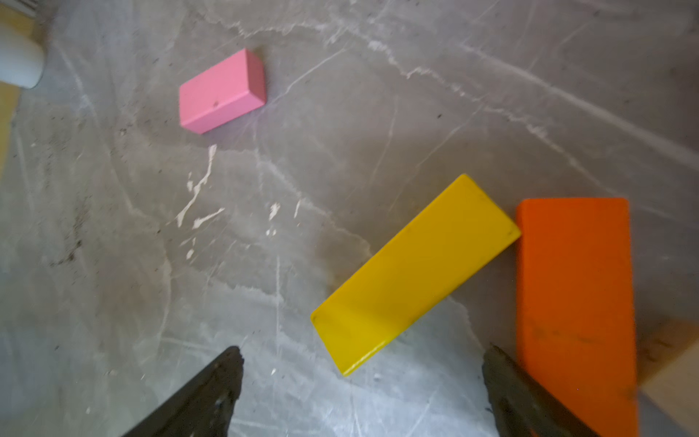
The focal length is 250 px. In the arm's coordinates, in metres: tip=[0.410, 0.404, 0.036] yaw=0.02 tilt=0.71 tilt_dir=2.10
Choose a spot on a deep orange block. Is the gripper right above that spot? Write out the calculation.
Deep orange block: at (574, 288)
Spot straight below the gripper: (360, 357)
Offset right in the image ≈ 0.073 m
Offset up in the image ≈ 0.029 m
Image right, in the arm's axes = (cos(yaw), sin(yaw)) = (cos(0.02), sin(0.02)) = (1.000, 0.020)
Image up, in the arm's axes = (-sin(yaw), cos(yaw)) = (-0.020, 1.000)
Move = offset right · image right + offset up · image up = 0.073 · (1.000, 0.020) + 0.029 · (-0.020, 1.000) = (0.072, 0.030) m
Goal = tip + move = (0.410, 0.404) + (0.072, 0.030) = (0.482, 0.434) m
Distance to move = √(0.072² + 0.030²) = 0.078 m
Lined up (within 0.02 m)? 0.078 ≥ 0.02, so no
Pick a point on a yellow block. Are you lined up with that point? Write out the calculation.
Yellow block: at (414, 274)
Spot straight below the gripper: (360, 357)
Offset right in the image ≈ 0.022 m
Offset up in the image ≈ 0.032 m
Image right, in the arm's axes = (cos(yaw), sin(yaw)) = (cos(0.02), sin(0.02)) = (1.000, 0.020)
Image up, in the arm's axes = (-sin(yaw), cos(yaw)) = (-0.020, 1.000)
Move = offset right · image right + offset up · image up = 0.022 · (1.000, 0.020) + 0.032 · (-0.020, 1.000) = (0.021, 0.032) m
Goal = tip + move = (0.410, 0.404) + (0.021, 0.032) = (0.431, 0.436) m
Distance to move = √(0.021² + 0.032²) = 0.038 m
Lined up (within 0.02 m)? 0.038 ≥ 0.02, so no
